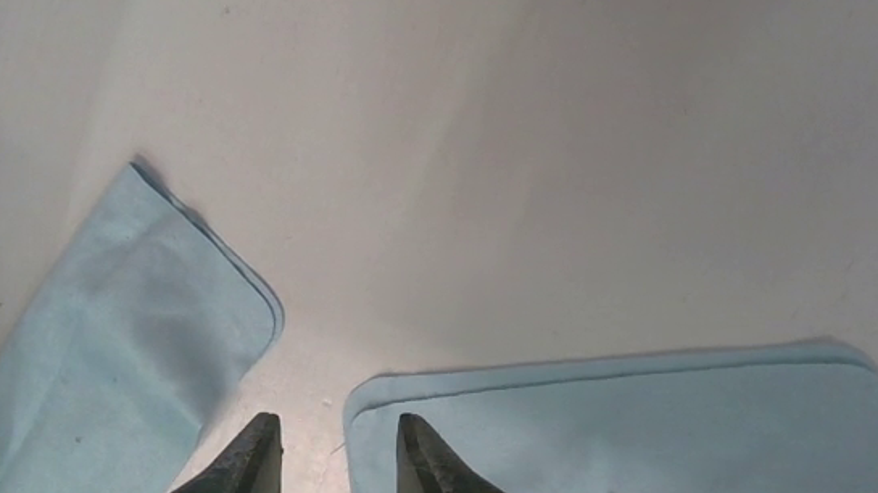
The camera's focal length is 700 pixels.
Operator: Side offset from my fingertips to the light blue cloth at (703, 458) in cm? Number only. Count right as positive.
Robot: 9.3
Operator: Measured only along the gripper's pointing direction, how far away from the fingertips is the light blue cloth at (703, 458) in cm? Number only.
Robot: 0.8
